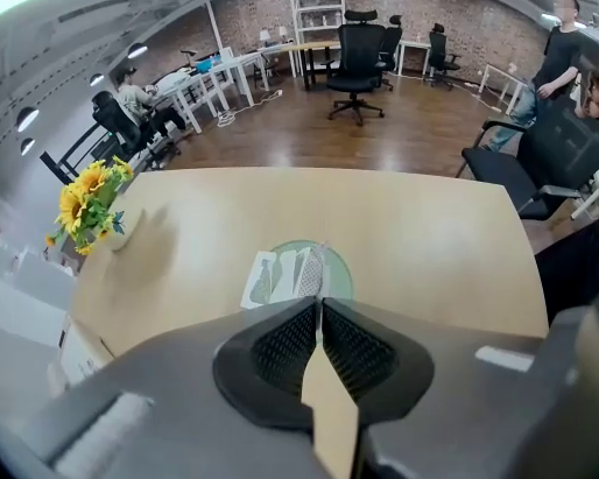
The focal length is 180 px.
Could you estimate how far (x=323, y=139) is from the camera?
62.77 inches

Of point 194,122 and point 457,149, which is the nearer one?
point 457,149

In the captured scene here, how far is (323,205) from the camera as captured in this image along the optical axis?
0.882ft

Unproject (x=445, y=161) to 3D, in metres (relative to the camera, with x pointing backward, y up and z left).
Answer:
(-1.225, 0.705, -1.368)

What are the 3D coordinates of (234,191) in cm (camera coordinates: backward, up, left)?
(-31.9, 8.9, 12.4)

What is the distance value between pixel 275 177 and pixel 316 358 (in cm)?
29.0

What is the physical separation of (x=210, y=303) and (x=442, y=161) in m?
1.94

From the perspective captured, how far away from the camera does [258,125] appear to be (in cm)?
195.6

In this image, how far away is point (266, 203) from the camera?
29.2 cm

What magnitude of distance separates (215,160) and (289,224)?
1.94m

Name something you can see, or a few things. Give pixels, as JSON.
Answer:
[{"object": "packet", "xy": [310, 273]}]

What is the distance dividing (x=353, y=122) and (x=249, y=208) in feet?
6.53

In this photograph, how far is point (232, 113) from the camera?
2309 millimetres

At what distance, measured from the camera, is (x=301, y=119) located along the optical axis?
1.85 m

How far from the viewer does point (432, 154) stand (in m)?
1.28

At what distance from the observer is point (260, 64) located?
7.486 ft

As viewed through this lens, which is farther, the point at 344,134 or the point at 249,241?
the point at 344,134
